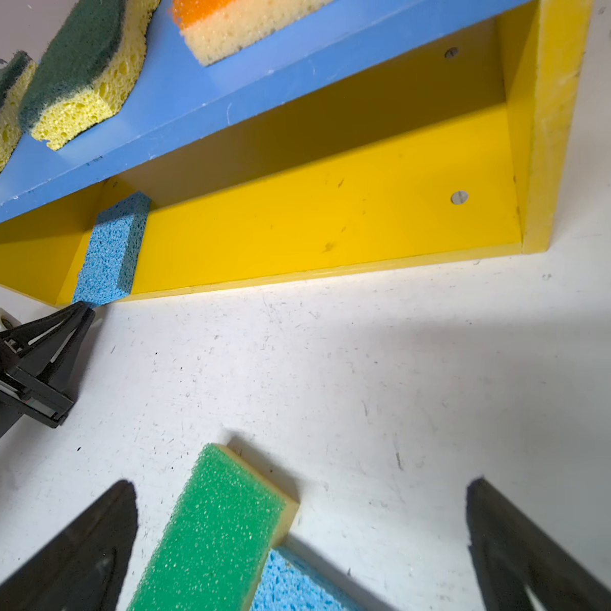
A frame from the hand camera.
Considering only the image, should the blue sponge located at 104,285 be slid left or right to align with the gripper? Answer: right
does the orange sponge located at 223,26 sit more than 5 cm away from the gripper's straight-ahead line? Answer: yes
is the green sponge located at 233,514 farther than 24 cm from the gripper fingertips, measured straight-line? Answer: no
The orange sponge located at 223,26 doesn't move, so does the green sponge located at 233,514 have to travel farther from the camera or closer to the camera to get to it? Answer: closer
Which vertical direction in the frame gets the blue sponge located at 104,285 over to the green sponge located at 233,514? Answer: down
